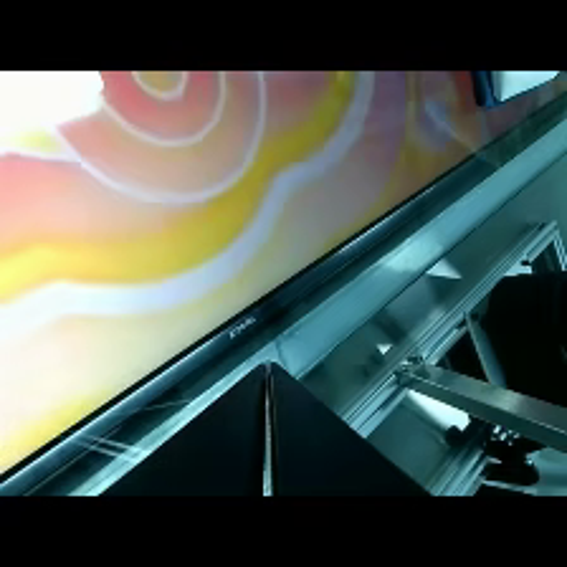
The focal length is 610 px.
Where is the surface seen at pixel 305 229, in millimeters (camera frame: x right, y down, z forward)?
(36, -57, 540)

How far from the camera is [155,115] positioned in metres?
0.45

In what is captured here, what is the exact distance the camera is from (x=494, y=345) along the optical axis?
2.101ft

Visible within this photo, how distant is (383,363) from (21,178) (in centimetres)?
34.3

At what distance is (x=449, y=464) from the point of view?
603 mm

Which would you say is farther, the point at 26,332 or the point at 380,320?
the point at 380,320

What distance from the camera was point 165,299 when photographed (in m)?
0.44

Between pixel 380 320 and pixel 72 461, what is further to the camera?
pixel 380 320

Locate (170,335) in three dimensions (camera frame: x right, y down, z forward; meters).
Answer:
(-0.068, 0.031, 0.445)

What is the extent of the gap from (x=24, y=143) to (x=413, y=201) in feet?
1.32

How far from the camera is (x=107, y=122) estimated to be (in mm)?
420

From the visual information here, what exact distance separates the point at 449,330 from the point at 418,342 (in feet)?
0.14

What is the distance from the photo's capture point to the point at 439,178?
0.68 meters

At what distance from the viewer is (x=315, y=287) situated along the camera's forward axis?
1.762 feet

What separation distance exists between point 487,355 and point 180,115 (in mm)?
397

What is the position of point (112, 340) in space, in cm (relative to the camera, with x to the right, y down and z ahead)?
(-10.3, 3.2, 41.5)

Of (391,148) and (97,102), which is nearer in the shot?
(97,102)

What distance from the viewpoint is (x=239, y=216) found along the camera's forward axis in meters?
0.49

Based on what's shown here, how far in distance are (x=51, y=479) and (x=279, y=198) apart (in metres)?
0.28

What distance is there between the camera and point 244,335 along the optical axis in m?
0.48

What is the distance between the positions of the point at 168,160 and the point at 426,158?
328mm
